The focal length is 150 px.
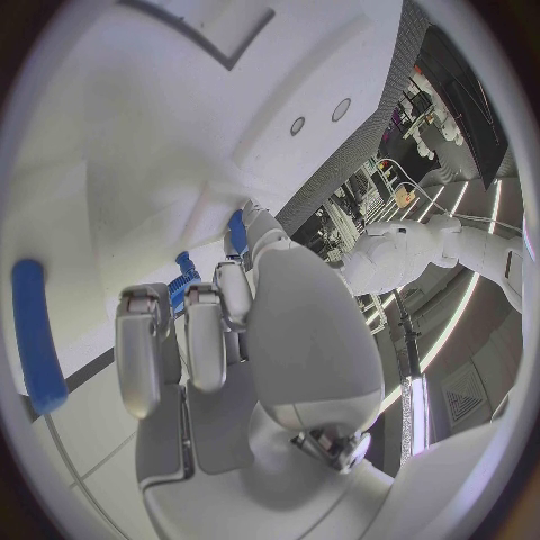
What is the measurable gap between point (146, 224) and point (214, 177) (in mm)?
48

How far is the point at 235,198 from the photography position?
123mm

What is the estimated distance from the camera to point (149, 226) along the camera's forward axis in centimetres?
7.5

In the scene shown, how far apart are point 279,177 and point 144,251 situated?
128 mm

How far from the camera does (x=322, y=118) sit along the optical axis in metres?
0.095

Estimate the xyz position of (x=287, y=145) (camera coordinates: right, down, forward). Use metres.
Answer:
(0.017, -0.077, 0.103)

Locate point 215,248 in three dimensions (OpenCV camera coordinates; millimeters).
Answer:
(-61, -22, 179)

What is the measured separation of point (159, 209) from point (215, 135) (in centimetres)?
4.6

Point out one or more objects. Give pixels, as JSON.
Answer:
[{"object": "board", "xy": [113, 136]}]

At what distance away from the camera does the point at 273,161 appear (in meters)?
0.110

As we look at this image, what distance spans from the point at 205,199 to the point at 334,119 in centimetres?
12.7

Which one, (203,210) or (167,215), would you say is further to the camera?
(203,210)

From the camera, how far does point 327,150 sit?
0.159 metres

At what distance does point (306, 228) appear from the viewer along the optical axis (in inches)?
72.09

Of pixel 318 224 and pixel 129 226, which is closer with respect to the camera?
pixel 129 226

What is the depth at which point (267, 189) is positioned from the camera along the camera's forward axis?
14.6 centimetres

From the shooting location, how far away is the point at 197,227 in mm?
117

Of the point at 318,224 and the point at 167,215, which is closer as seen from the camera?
the point at 167,215
